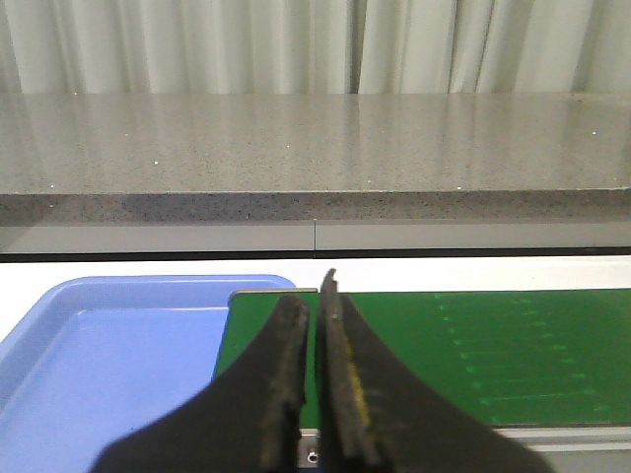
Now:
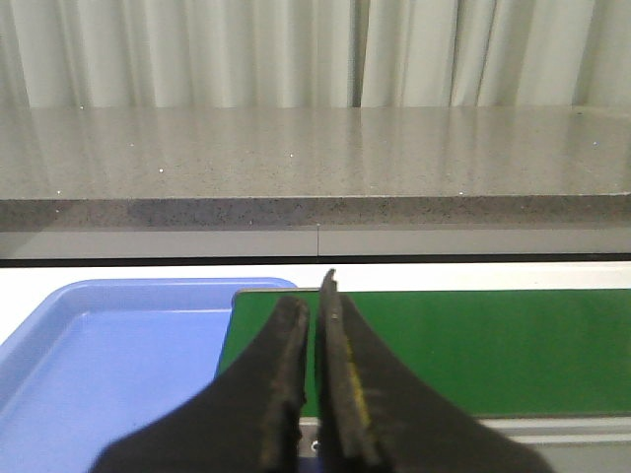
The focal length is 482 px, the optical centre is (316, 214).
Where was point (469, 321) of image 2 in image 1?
[467, 323]
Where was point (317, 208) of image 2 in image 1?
[315, 203]
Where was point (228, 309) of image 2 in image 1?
[224, 308]
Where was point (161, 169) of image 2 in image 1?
[156, 162]
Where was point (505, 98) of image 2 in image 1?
[504, 84]
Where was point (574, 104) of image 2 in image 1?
[574, 91]
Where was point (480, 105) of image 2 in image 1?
[479, 92]
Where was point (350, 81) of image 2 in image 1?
[347, 67]
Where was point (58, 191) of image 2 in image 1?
[52, 185]
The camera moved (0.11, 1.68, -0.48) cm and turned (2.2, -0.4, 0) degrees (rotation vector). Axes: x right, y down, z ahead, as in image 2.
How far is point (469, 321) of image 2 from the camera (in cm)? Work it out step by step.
In image 1: (467, 323)
Lens distortion: small
Corrected for the turn = (467, 323) rotated by (-2.2, 0.4, 0) degrees = (472, 343)
Disparity in y = 343 - 321 = 22 px
Pixels from centre = 343 - 214 = 129 px
Depth = (focal length * move down - pixels from centre * move ahead) / disparity = (482 * 1.68 - 129 * (-0.48)) / 22 = (809.76 - (-61.92)) / 22 = 871.68 / 22 = 39.6 cm
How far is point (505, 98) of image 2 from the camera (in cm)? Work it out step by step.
In image 1: (504, 84)
Lens distortion: small
Corrected for the turn = (504, 84) rotated by (-2.2, 0.4, 0) degrees = (506, 103)
Disparity in y = 103 - 98 = 5 px, too small to triangulate
Estimated depth: about 115.7 cm
